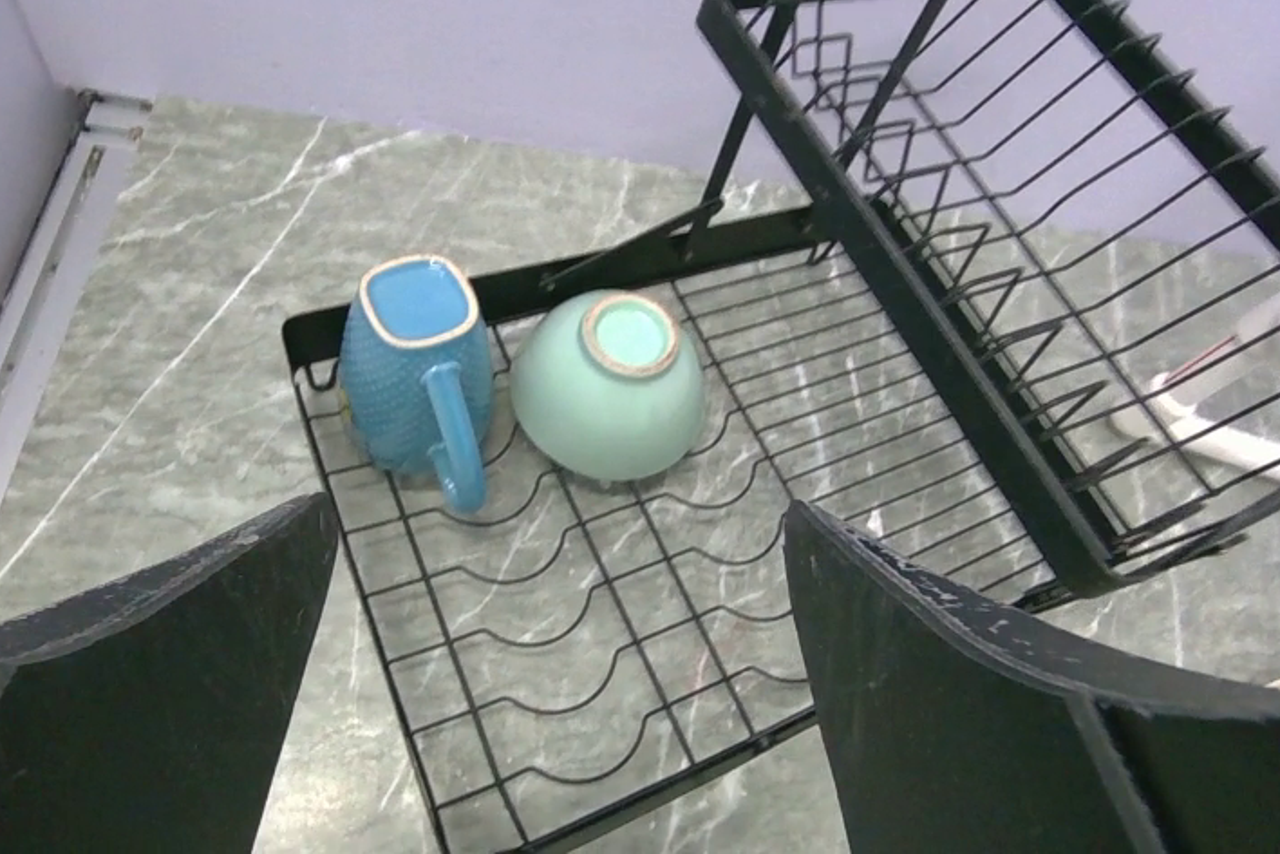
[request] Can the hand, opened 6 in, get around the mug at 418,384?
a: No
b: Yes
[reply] b
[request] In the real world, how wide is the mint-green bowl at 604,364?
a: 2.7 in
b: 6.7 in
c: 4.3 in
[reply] c
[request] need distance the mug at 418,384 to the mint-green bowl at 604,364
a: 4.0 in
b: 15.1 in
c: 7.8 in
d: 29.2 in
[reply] a
